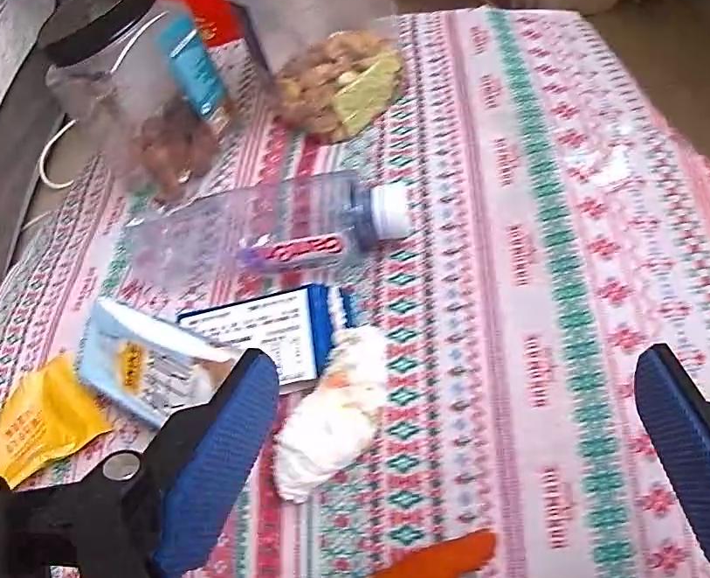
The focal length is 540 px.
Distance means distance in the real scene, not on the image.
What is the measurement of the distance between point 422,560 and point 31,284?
37.5 centimetres

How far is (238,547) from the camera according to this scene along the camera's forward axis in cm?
24.8

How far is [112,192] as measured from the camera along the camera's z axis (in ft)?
1.419

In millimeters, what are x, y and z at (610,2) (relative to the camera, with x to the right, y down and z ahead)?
(442, -506, 776)

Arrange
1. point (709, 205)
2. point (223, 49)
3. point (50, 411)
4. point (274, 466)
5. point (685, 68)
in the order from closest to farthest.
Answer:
point (274, 466)
point (709, 205)
point (50, 411)
point (223, 49)
point (685, 68)

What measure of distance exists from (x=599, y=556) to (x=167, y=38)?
386mm

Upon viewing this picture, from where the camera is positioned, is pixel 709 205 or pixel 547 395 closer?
pixel 547 395

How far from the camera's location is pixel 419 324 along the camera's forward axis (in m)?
0.290

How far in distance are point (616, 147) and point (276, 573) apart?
0.318 metres

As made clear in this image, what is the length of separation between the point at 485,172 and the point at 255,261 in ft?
0.505

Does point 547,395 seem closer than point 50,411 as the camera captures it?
Yes

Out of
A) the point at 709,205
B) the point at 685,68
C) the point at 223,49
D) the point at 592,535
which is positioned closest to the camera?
the point at 592,535

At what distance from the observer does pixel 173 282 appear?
0.351m

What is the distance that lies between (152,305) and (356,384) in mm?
171

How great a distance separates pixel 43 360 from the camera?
0.345m

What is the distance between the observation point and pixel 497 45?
0.391 m

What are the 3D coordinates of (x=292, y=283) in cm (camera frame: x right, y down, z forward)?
(-3.8, -0.3, 32.8)

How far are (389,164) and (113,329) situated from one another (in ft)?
0.673

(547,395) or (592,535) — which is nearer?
(592,535)

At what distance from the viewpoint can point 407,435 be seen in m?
0.259

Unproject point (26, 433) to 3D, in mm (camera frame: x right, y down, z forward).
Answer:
(-222, 101, 302)

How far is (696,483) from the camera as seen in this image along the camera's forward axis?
0.074 metres

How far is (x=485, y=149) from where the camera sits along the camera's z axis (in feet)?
1.111
